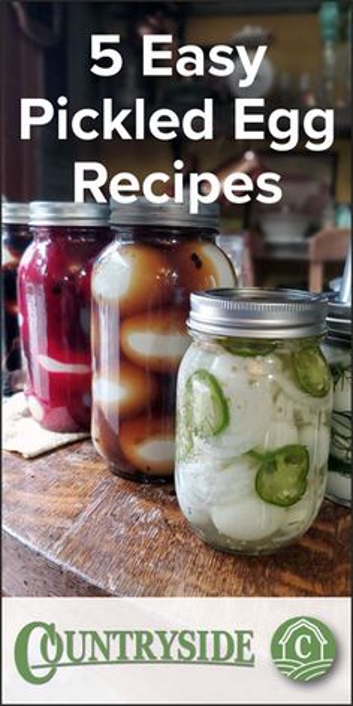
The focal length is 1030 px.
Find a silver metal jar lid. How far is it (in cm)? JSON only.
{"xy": [258, 313], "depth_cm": 53.1}
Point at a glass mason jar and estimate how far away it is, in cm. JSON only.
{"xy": [147, 329], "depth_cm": 61.5}
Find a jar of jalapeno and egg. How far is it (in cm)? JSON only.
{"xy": [253, 418], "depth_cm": 53.4}
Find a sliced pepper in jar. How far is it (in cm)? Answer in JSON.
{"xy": [205, 404], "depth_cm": 54.3}
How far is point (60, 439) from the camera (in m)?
0.705
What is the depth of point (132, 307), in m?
0.613
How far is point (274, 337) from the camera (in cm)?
53.4
